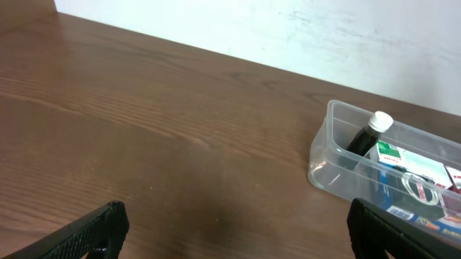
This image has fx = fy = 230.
Measured from the fingertips, the white cap is 14.0 inches away.
